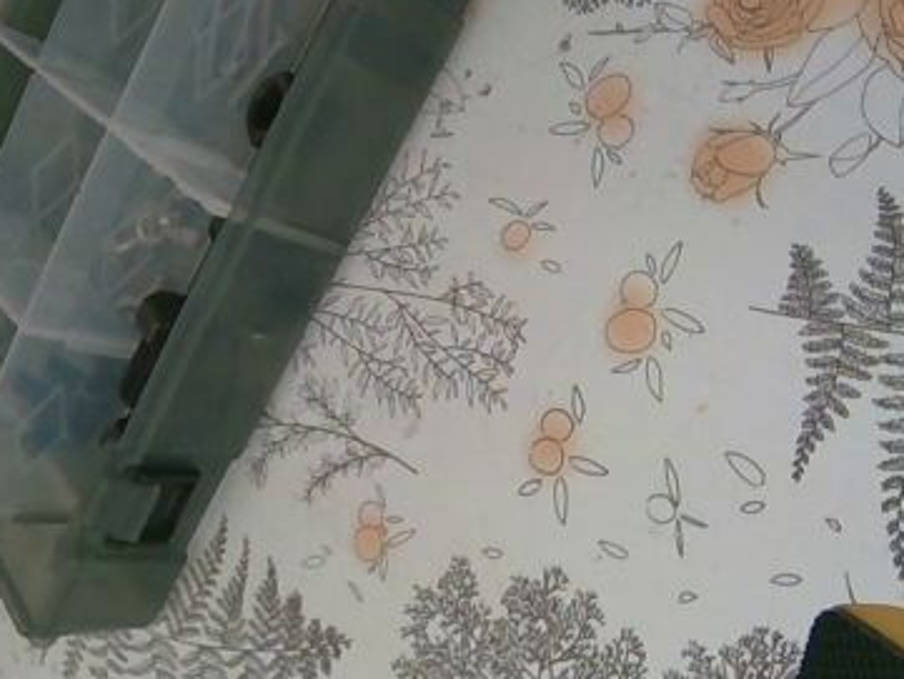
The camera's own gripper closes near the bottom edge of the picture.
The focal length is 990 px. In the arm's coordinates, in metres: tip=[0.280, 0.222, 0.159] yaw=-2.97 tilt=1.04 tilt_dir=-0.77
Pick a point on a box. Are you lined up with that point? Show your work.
Box: at (261, 349)
Where the gripper would land if lowered vertically: (842, 631)
Error right in the picture ~ -0.144 m
Error up in the picture ~ 0.080 m
Picture right, in the arm's axes = (cos(yaw), sin(yaw)) = (cos(-2.97), sin(-2.97)) = (-0.985, -0.171)
Picture up, in the arm's axes = (-sin(yaw), cos(yaw)) = (0.171, -0.985)
Move = error right * picture right + error up * picture up = -0.144 * (-0.985, -0.171) + 0.080 * (0.171, -0.985) = (0.156, -0.054) m
Goal = tip + move = (0.280, 0.222) + (0.156, -0.054) = (0.436, 0.168) m
Distance to move = sqrt(0.156**2 + (-0.054)**2) = 0.165 m
Lined up (within 0.02 m)? 0.165 >= 0.02, so no
